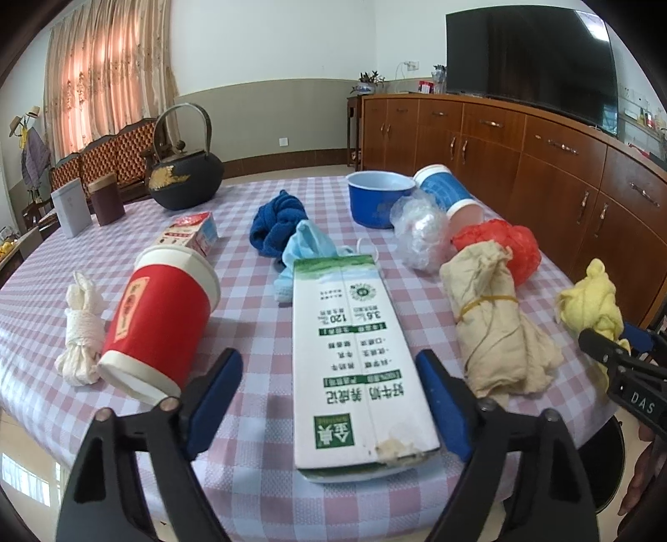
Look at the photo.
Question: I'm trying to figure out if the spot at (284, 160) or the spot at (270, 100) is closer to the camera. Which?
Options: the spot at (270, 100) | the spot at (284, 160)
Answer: the spot at (270, 100)

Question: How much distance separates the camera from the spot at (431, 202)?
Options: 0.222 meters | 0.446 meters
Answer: 0.222 meters

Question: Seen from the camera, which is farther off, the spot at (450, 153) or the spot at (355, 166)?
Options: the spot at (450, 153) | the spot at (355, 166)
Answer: the spot at (355, 166)

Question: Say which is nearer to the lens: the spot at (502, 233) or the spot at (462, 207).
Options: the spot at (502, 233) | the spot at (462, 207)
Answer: the spot at (502, 233)

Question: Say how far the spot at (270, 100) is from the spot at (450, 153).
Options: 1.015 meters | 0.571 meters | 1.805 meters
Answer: 1.805 meters

